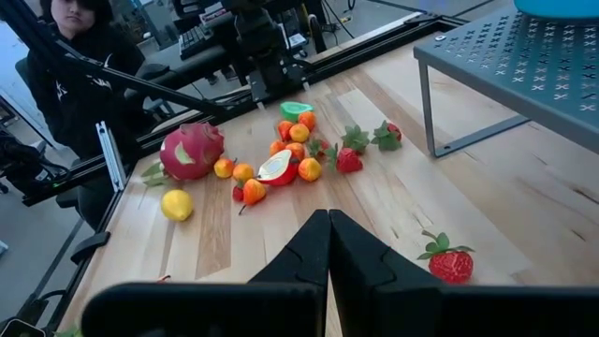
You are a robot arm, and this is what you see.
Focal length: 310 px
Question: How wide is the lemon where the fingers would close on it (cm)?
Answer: 4.2 cm

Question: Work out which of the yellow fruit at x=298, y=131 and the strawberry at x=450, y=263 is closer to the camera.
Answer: the strawberry

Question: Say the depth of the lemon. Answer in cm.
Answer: 42.9 cm

